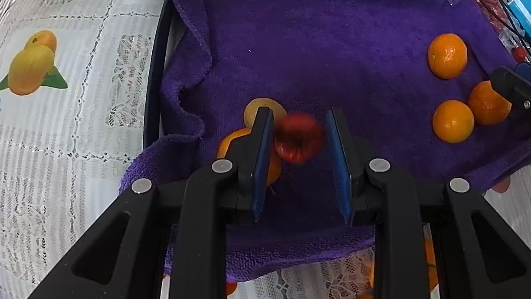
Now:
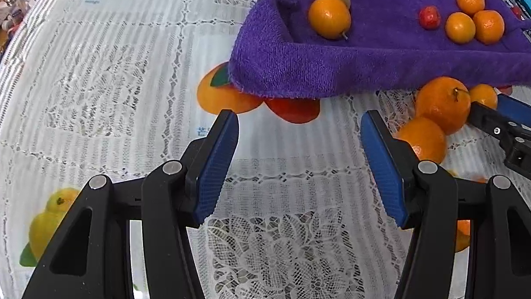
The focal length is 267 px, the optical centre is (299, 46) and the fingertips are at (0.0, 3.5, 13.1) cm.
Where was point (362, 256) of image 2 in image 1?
out of view
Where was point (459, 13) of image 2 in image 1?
[453, 101]
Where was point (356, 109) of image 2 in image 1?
[288, 282]
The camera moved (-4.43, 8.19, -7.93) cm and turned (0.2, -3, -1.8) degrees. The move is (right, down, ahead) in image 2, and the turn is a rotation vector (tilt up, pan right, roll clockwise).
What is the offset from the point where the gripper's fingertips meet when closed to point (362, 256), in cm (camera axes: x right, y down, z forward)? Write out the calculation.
Match in image 1: out of view, so can't triangulate
Depth ≈ 11.2 cm
Right of the camera ≈ 3.5 cm
Down from the camera ≈ 11.7 cm
From the fingertips = (right, down, depth) - fingertips = (3.5, 11.7, 11.2) - (0.0, 3.5, 13.1) = (3.5, 8.2, -1.9) cm
Is that point where the fingertips would close? no
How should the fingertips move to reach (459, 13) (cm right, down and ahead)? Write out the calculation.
Match in image 1: (453, 101)
Lens distortion: too large to triangulate
Depth ≈ 24.4 cm
Right of the camera ≈ 16.9 cm
Down from the camera ≈ -3.5 cm
From the fingertips = (right, down, depth) - fingertips = (16.9, -3.5, 24.4) - (0.0, 3.5, 13.1) = (16.9, -7.0, 11.3) cm
Is that point where the fingertips would close? no
